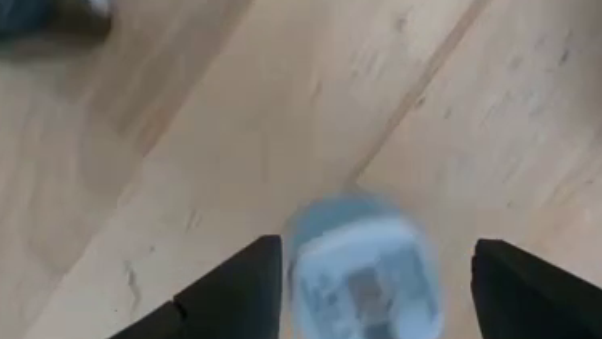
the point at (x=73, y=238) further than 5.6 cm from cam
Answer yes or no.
yes
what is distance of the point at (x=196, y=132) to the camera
about 13.1 cm
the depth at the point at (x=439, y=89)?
about 13.2 cm
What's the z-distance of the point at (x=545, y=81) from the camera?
about 13.3 cm
